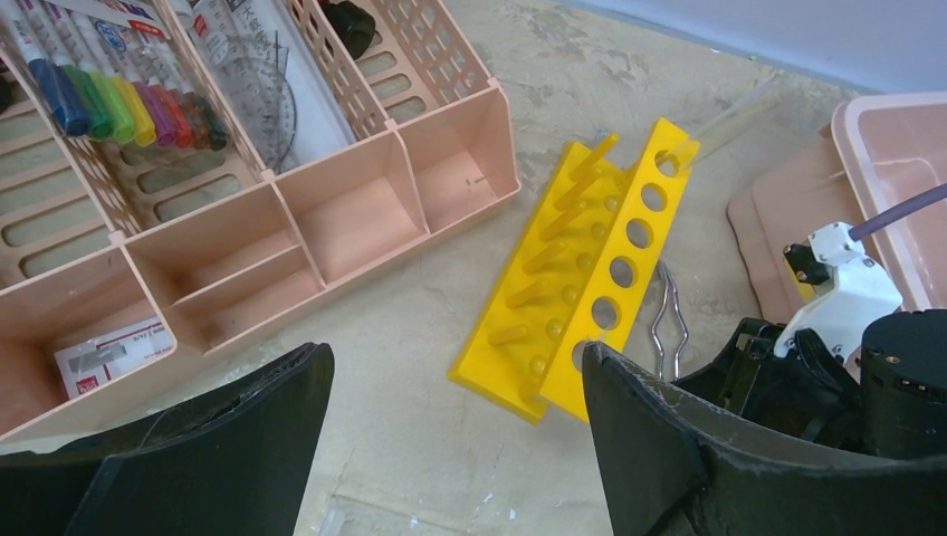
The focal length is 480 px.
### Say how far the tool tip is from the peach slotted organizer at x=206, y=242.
It's 21.6 centimeters.

